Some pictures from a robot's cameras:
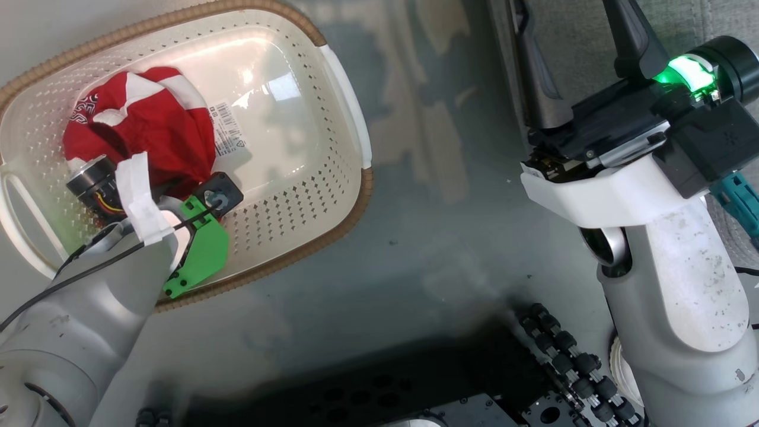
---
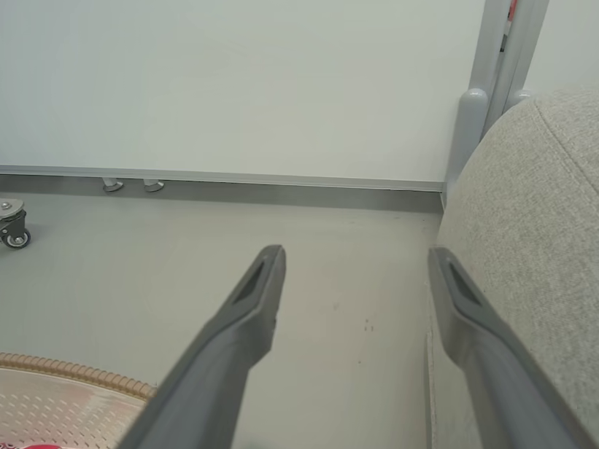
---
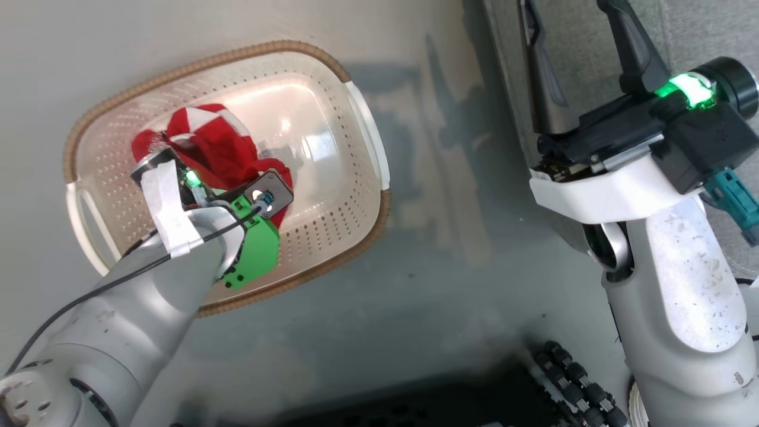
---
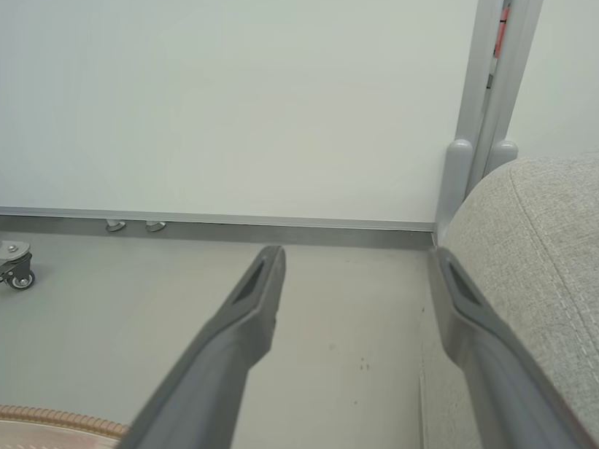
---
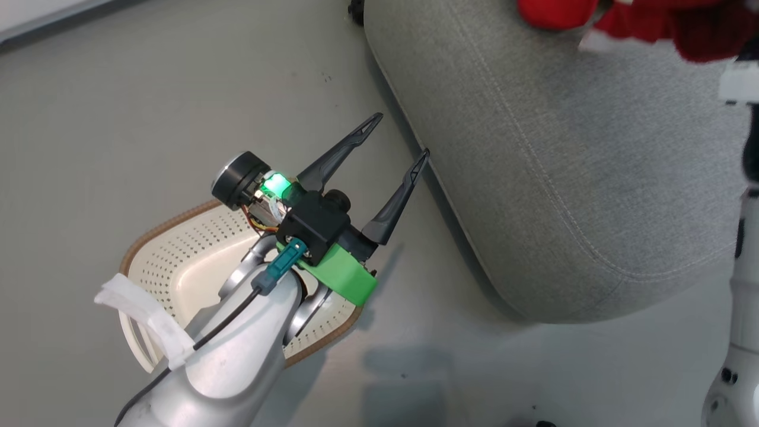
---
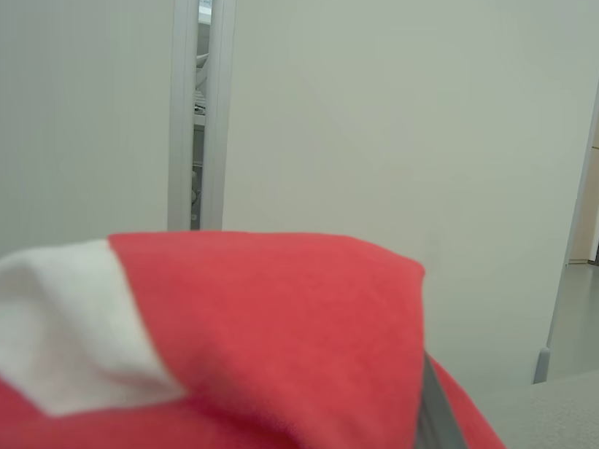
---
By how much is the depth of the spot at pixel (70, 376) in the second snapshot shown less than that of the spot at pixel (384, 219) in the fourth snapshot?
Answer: 32.5 centimetres.
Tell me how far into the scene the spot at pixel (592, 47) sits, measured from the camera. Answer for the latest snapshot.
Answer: About 81.4 centimetres.
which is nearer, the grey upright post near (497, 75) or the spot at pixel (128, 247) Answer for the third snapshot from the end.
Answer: The grey upright post near (497, 75).
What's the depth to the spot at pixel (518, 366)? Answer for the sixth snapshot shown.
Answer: About 93.9 centimetres.
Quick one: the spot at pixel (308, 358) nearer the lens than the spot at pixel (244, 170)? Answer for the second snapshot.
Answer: Yes.
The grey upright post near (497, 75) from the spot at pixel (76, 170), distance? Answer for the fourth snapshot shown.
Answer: About 71.6 centimetres.
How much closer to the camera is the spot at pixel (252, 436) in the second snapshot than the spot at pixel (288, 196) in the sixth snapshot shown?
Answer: 27.7 centimetres.
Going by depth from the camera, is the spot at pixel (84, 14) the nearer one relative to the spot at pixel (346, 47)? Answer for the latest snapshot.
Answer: Yes.
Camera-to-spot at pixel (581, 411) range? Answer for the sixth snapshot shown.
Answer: About 45.8 centimetres.
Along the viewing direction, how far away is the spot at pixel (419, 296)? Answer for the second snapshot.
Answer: About 49.6 centimetres.
